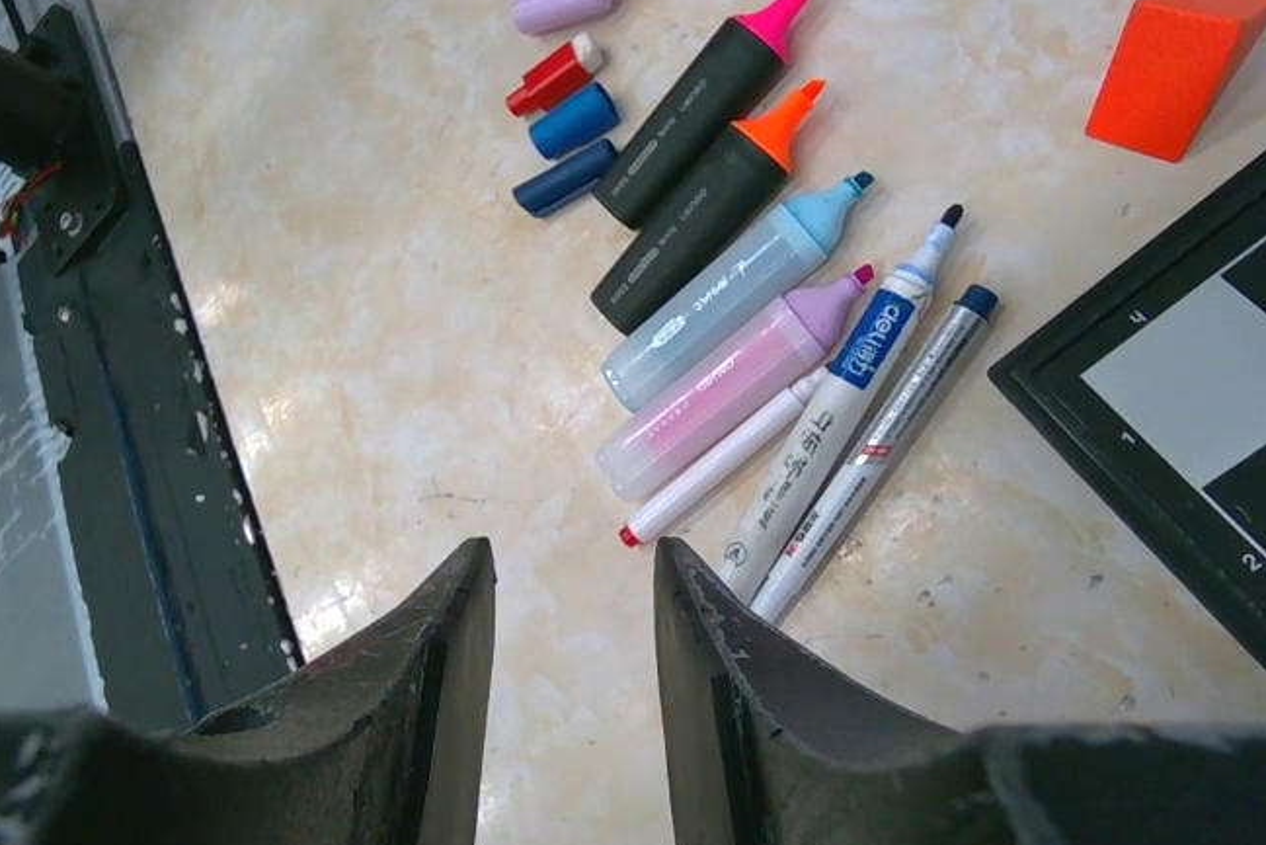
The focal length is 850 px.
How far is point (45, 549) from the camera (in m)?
0.445
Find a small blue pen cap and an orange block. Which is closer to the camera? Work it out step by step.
Small blue pen cap: pixel (570, 178), depth ≈ 30.8 cm
Orange block: pixel (1196, 22), depth ≈ 20.0 cm
Depths: 20.0 < 30.8
Answer: orange block
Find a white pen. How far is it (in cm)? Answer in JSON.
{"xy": [898, 422], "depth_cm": 23.4}
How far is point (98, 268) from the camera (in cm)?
47.6
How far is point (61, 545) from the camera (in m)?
0.438
